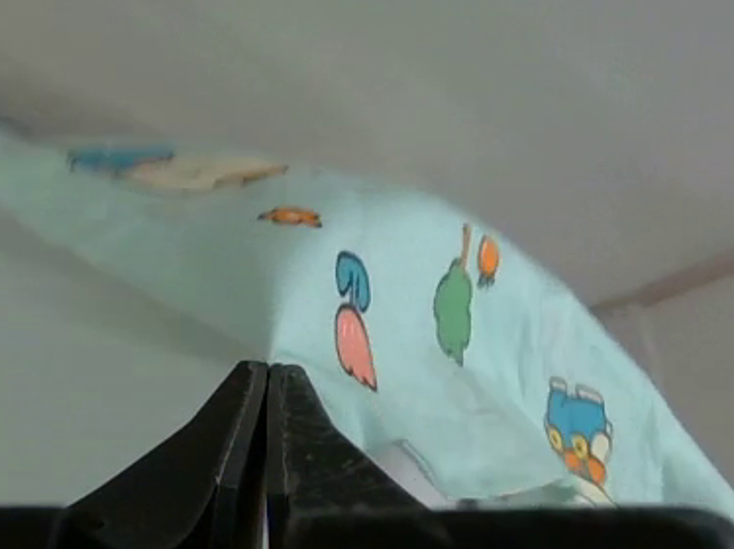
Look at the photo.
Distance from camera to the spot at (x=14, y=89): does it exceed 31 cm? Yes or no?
yes
